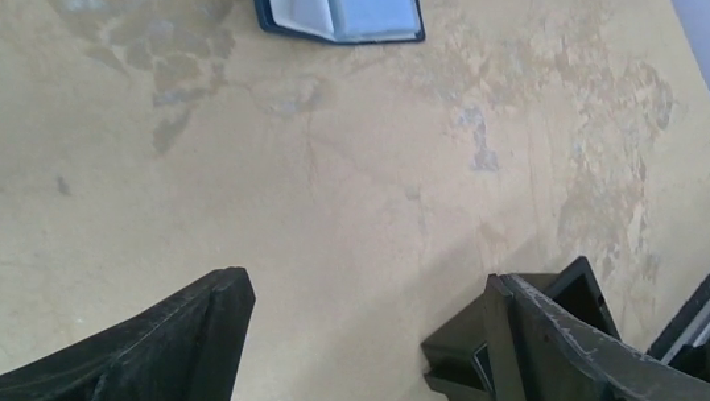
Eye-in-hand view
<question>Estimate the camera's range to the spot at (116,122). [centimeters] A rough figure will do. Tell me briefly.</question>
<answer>Looks like 34 centimetres.</answer>
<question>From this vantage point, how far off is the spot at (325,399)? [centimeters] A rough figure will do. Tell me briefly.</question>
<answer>I'd estimate 38 centimetres.</answer>
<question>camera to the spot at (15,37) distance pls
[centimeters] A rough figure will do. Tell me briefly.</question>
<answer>32 centimetres or so.</answer>
